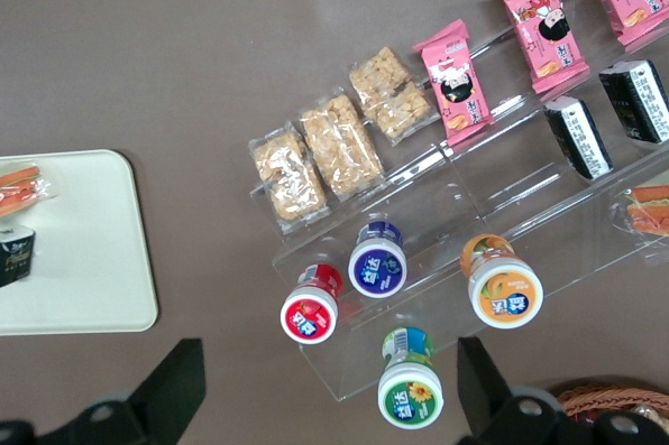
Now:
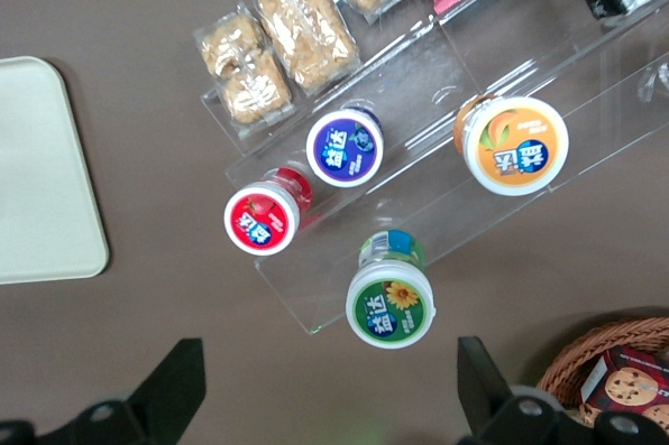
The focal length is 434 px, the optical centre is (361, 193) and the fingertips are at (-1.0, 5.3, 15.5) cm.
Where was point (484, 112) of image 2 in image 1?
[484, 273]
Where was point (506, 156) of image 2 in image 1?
[499, 303]
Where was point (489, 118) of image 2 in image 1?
[488, 277]
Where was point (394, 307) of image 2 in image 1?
[414, 400]
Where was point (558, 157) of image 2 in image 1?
[535, 305]
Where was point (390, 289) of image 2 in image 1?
[411, 387]
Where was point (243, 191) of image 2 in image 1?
[296, 295]
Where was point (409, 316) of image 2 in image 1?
[424, 407]
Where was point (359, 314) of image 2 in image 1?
[388, 404]
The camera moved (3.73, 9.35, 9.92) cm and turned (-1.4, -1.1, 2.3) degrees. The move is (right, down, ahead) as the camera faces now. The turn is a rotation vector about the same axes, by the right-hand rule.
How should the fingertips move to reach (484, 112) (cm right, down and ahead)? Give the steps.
Match in image 1: (484, 273)
Lens distortion: small
Corrected for the turn = (484, 273) rotated by (1.4, 1.1, -2.3) degrees = (495, 257)
Parallax in y = 257 - 112 = 145 px
Pixels from centre = 257 - 193 = 64 px
Depth = (focal length · move down - pixels from centre · move ahead) / parallax = (434 · 9.35 - 64 · 9.92) / 145 = (4057.9 - 634.88) / 145 = 3423.02 / 145 = 23.6 cm
Right of the camera = (x - centre x) · depth / focal length = (484 - 361) · 23.6 / 434 = 6.7 cm
Down from the camera = (y - centre y) · depth / focal length = (112 - 193) · 23.6 / 434 = -4.4 cm
Offset = (right, down, depth) - fingertips = (6.7, -4.4, 23.6) - (-1.0, 5.3, 15.5) = (7.7, -9.7, 8.1) cm
Between the fingers? no
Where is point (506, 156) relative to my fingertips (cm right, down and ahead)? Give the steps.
Match in image 1: (499, 303)
Lens distortion: small
Corrected for the turn = (499, 303) rotated by (1.4, 1.1, -2.3) degrees = (512, 287)
Parallax in y = 287 - 156 = 131 px
Pixels from centre = 287 - 193 = 94 px
Depth = (focal length · move down - pixels from centre · move ahead) / parallax = (434 · 9.35 - 94 · 9.92) / 131 = (4057.9 - 932.48) / 131 = 3125.42 / 131 = 23.9 cm
Right of the camera = (x - centre x) · depth / focal length = (506 - 361) · 23.9 / 434 = 8.0 cm
Down from the camera = (y - centre y) · depth / focal length = (156 - 193) · 23.9 / 434 = -2.0 cm
Offset = (right, down, depth) - fingertips = (8.0, -2.0, 23.9) - (-1.0, 5.3, 15.5) = (9.0, -7.3, 8.4) cm
Between the fingers? no
